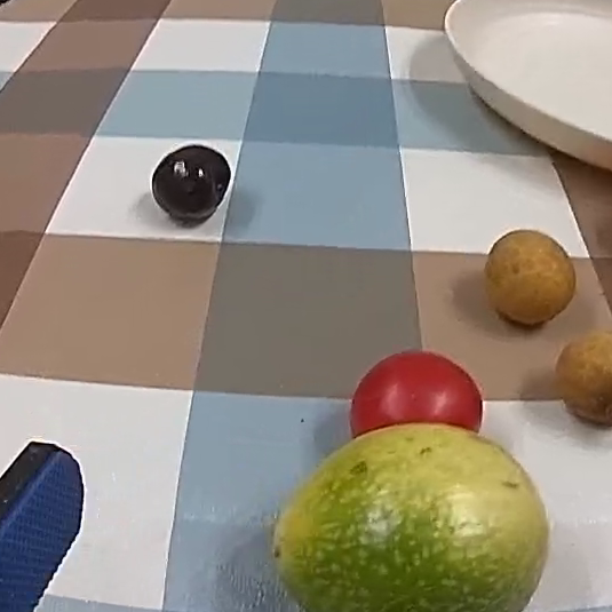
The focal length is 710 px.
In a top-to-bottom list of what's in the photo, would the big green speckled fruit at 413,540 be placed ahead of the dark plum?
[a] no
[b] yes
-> [a] no
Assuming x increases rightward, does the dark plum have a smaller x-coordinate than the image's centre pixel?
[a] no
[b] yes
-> [b] yes
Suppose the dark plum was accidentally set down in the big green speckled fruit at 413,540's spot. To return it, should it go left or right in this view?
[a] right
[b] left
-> [b] left
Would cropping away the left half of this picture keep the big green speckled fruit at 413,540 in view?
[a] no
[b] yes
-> [b] yes
